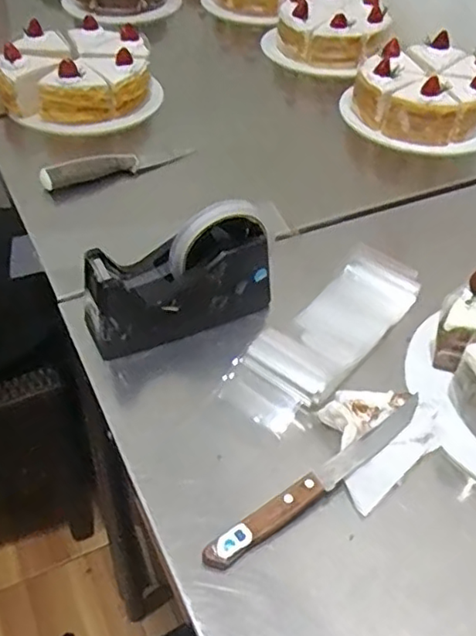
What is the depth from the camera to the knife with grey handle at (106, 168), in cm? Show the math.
Edge pixels: (40, 182), (193, 149)
Actual span parallel to the image plane ≈ 18.7 cm
Span in pixels = √((193 − 40)² + (182 − 149)²) = 157 px
Focal length ≈ 610 px
Distance = focal length × actual span / span in pixels = 610 × 18.7 / 157 = 72.7 cm
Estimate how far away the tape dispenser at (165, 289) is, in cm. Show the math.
Edge pixels: (84, 312), (269, 245)
Actual span parallel to the image plane ≈ 16.6 cm
Span in pixels = √((269 − 84)² + (312 − 245)²) = 197 px
Distance = focal length × actual span / span in pixels = 610 × 16.6 / 197 = 51.4 cm
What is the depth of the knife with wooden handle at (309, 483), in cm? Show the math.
Edge pixels: (206, 565), (416, 409)
Actual span parallel to the image plane ≈ 18.3 cm
Span in pixels = √((416 − 206)² + (565 − 409)²) = 262 px
Distance = focal length × actual span / span in pixels = 610 × 18.3 / 262 = 42.6 cm
